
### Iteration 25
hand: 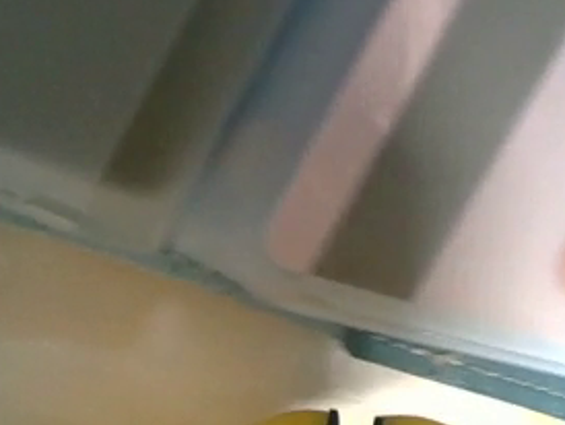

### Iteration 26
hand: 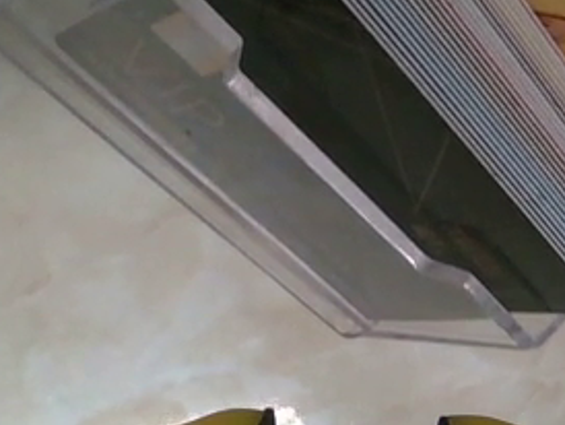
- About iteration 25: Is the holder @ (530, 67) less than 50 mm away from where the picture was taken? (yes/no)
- No
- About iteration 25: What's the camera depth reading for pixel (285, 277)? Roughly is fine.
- It's roughly 79 mm from the lens.
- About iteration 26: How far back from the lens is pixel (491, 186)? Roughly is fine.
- Estimated at 117 mm.
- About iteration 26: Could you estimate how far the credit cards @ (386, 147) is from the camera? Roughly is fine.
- It's roughly 120 mm from the lens.
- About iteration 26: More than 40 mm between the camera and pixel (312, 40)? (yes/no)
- Yes
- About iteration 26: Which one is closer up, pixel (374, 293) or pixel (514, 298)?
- pixel (514, 298)
